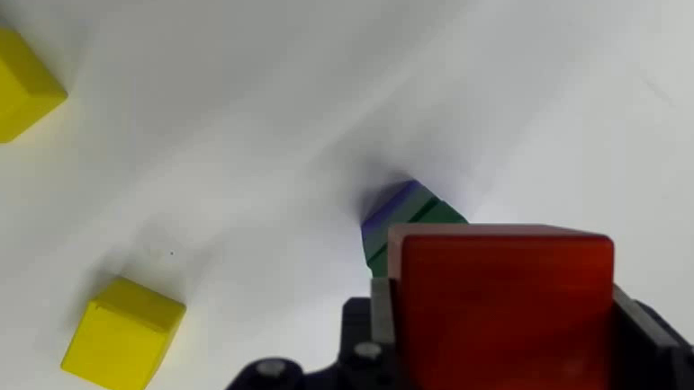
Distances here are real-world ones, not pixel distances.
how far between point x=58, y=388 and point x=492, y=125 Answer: 329 mm.
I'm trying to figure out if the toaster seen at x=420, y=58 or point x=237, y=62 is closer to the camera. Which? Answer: No toaster in this image.
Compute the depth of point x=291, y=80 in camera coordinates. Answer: 408 mm.
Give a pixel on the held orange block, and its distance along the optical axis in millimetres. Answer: x=506, y=332, 152 mm
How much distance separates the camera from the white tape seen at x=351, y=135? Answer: White tape not visible.
